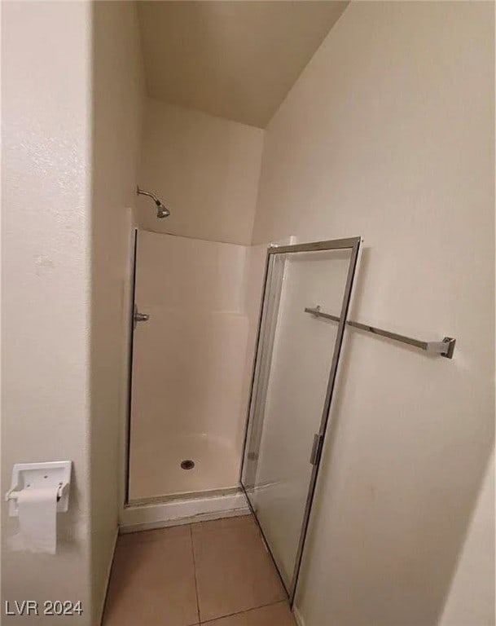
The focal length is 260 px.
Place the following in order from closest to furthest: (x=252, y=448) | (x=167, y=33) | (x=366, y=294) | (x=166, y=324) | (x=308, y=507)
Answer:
(x=366, y=294) → (x=308, y=507) → (x=167, y=33) → (x=252, y=448) → (x=166, y=324)

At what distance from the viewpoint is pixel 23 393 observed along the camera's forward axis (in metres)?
0.73

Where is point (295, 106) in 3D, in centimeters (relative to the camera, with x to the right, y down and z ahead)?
(26, -115, 148)

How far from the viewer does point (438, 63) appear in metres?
0.66

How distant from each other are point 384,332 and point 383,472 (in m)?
0.39

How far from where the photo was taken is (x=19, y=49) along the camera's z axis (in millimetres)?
609

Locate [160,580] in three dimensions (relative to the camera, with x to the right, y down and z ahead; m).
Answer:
(-0.40, 1.23, 1.22)

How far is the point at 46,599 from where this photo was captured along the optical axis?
88cm

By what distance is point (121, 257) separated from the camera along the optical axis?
115 cm

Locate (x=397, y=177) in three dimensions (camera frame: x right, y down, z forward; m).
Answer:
(0.43, -0.39, 0.76)

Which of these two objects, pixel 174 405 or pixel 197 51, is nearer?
pixel 197 51

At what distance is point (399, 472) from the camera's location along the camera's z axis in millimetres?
686

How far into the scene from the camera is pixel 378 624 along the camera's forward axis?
72cm

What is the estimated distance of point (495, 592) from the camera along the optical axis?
42 cm

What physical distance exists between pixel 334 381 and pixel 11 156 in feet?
3.64

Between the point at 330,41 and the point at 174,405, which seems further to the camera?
the point at 174,405

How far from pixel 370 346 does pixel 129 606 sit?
4.80 ft

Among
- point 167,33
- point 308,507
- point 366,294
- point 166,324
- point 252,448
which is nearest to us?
point 366,294

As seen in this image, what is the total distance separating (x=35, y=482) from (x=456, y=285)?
48.4 inches

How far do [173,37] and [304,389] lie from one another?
5.75ft

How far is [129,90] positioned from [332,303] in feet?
3.97

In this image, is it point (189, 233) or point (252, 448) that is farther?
point (189, 233)

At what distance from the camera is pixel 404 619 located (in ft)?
2.11
